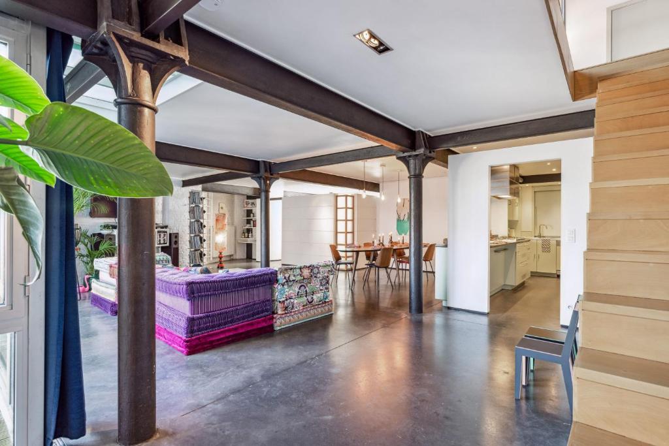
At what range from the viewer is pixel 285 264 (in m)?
11.4

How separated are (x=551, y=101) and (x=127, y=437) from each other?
188 inches

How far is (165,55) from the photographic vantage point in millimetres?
2037

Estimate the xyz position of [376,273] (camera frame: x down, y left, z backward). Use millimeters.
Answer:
(1147, -949, -7641)

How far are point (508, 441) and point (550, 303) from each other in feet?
14.4

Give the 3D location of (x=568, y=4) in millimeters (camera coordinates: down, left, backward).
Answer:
(-2528, -2706, -3932)

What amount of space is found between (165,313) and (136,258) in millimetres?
2260

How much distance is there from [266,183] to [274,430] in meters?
5.52

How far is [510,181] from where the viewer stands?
290 inches

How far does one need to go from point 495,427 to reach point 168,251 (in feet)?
32.7

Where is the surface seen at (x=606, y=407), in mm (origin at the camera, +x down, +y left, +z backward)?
(730, -1078, -1344)

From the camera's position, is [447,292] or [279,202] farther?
[279,202]

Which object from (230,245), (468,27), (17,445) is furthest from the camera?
(230,245)

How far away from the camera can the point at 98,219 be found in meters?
8.05

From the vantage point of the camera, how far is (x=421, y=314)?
507 cm

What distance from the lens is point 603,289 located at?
5.74 ft

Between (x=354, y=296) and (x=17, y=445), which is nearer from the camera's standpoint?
(x=17, y=445)

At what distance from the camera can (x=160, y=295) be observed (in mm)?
4055

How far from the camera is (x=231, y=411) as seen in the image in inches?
97.3

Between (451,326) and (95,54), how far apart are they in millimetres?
4546

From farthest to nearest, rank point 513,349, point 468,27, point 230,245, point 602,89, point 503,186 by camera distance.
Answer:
point 230,245, point 503,186, point 513,349, point 602,89, point 468,27

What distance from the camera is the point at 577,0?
3.82 metres

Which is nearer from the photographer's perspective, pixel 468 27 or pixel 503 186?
pixel 468 27
